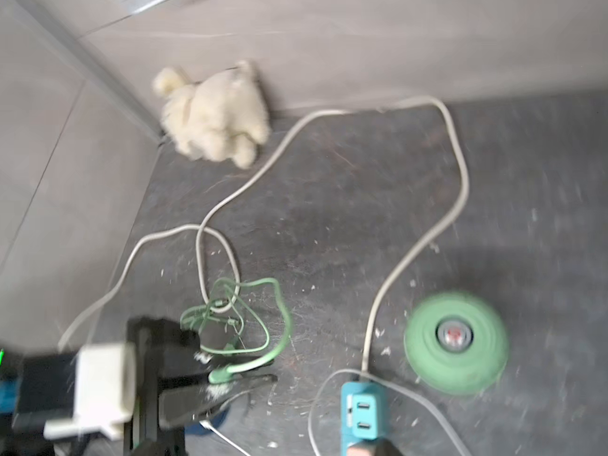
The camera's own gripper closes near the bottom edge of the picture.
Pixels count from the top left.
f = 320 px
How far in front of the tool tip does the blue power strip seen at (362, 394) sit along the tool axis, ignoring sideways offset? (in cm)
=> Estimated 18.8 centimeters.
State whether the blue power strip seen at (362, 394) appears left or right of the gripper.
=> Right, judging by the image.
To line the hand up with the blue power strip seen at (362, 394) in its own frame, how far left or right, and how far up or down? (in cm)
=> It's 9.8 centimeters to the right and 17.3 centimeters down.
